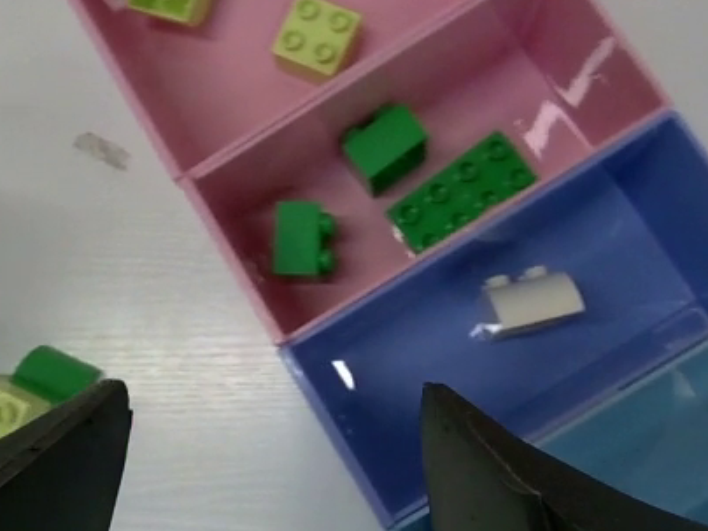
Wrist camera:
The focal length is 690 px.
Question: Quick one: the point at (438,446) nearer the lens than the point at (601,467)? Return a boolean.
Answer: true

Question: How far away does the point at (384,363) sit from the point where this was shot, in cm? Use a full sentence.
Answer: From the lens, the point at (384,363) is about 31.4 cm away.

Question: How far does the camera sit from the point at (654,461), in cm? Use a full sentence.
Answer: Relative to the camera, the point at (654,461) sits at a depth of 30.3 cm.

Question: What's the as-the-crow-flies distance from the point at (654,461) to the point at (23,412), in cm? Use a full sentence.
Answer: The distance separating the point at (654,461) and the point at (23,412) is roughly 26.7 cm.

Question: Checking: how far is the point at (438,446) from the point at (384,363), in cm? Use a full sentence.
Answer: The point at (384,363) lies at a distance from the point at (438,446) of about 18.7 cm.

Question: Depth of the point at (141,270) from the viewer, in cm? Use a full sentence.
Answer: The camera sees the point at (141,270) at a depth of 32.8 cm.

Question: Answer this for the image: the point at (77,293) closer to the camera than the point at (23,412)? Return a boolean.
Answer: false

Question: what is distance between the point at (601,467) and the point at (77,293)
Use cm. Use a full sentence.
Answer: As the crow flies, the point at (601,467) to the point at (77,293) is 25.6 cm.

